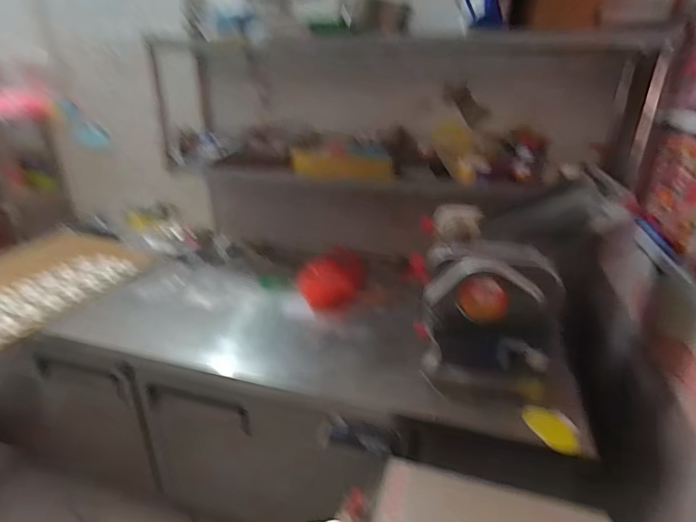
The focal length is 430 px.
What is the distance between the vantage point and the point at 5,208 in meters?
2.233

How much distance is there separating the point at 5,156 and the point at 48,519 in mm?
1719

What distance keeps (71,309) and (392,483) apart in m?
1.297

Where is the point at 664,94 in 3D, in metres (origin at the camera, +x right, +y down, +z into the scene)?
(0.784, -0.413, 1.075)

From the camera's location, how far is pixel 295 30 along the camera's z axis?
1.531 meters

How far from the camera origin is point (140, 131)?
1.869 m

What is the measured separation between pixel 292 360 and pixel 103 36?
1.852 meters

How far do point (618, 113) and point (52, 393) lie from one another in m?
2.164

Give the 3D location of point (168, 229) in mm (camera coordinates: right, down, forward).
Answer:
(-837, -145, 1965)

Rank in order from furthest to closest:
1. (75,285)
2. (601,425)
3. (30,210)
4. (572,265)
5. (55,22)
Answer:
(30,210), (55,22), (75,285), (572,265), (601,425)

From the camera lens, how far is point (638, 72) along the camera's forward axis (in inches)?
49.25

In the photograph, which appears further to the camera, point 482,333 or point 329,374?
point 329,374

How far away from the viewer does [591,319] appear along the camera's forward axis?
4.087 ft

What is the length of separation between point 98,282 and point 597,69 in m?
1.869

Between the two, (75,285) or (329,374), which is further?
(75,285)

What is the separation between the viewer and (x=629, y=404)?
105.0cm

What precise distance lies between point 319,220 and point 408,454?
0.914m

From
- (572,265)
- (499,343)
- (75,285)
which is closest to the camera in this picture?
(499,343)

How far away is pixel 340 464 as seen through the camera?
1062 millimetres

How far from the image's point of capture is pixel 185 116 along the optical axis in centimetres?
163.4

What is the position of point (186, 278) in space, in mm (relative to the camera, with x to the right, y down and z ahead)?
(-610, 65, 1595)

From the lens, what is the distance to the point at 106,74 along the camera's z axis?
81.76 inches

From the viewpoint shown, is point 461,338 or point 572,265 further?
point 572,265
